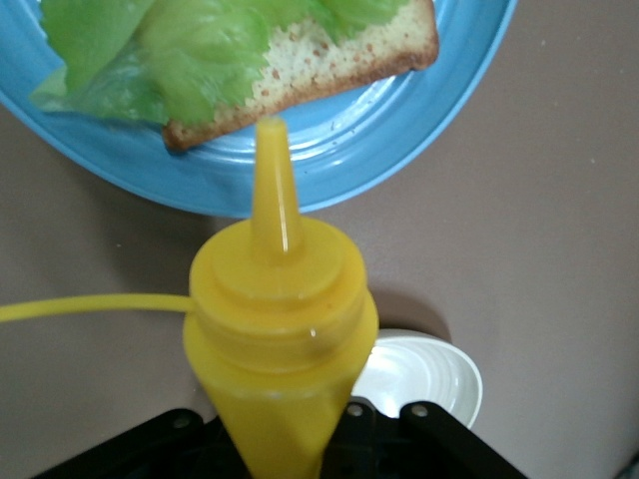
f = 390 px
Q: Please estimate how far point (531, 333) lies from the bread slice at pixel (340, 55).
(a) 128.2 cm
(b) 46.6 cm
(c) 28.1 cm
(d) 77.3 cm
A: c
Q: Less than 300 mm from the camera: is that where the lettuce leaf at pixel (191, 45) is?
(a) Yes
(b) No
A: a
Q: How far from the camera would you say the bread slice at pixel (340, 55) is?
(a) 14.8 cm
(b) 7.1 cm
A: a
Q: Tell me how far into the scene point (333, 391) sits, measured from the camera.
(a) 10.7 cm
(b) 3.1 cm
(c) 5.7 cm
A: a
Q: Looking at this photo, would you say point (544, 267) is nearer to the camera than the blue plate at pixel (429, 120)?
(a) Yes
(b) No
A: b
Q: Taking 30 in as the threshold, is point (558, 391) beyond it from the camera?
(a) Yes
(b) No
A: b
